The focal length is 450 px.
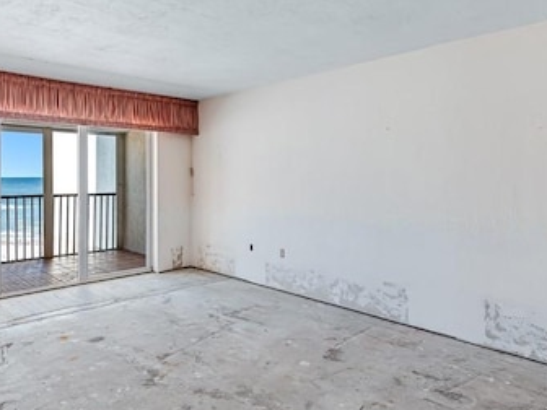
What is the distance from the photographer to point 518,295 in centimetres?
349

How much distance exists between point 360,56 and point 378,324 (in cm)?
242

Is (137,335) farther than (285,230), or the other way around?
(285,230)

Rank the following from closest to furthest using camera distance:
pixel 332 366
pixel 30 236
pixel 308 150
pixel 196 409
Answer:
pixel 196 409
pixel 332 366
pixel 308 150
pixel 30 236

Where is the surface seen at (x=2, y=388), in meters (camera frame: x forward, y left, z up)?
(2.71, 1.67, -1.12)

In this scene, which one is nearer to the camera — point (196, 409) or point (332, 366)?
point (196, 409)

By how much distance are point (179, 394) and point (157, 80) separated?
10.9 ft

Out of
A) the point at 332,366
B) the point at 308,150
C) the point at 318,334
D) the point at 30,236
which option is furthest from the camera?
the point at 30,236

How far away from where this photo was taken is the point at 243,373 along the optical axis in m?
3.03

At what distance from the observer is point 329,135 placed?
4620 mm

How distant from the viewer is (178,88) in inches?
206

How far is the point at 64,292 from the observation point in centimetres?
490

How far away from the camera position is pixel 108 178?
22.3ft

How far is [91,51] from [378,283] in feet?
10.9

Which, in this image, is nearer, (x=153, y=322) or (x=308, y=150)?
(x=153, y=322)

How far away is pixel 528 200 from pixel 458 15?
143 centimetres

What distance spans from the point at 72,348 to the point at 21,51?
2481 millimetres

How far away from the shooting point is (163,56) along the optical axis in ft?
12.7

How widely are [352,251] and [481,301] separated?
1220mm

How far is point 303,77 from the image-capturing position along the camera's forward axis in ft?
15.8

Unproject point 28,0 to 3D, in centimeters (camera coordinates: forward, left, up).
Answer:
(257, 151, 126)

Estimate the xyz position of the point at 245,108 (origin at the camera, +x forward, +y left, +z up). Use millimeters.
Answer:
(5480, 371, 1220)

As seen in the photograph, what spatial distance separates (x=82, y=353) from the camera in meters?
3.26
